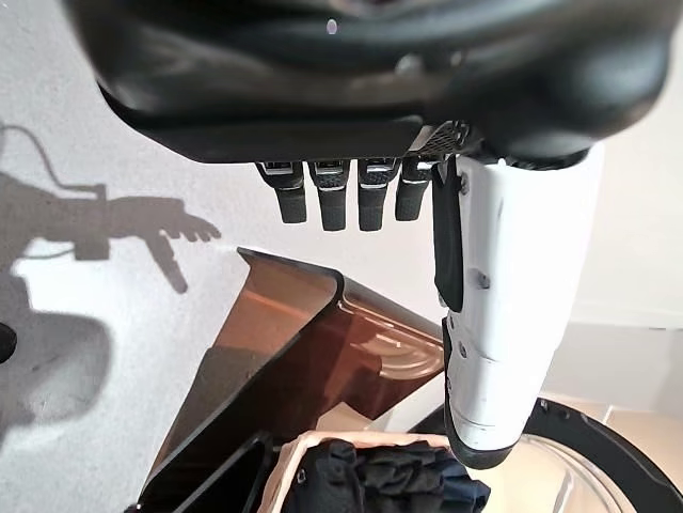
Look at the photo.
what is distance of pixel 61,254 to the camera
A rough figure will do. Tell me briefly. 459 mm, roughly.
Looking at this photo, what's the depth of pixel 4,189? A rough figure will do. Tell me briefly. 426 mm, roughly.
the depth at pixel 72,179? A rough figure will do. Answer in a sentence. Its depth is about 465 mm.
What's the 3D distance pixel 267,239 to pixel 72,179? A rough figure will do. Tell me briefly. Best guess: 299 mm.
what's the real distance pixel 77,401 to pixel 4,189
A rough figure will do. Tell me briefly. Straight line: 291 mm.
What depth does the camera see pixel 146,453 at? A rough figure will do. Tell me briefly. Estimated at 523 mm.
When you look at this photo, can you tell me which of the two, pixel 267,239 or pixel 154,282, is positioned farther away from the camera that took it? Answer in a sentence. It would be pixel 267,239.
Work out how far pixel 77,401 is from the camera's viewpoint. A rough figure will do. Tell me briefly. Somewhere near 473 mm.
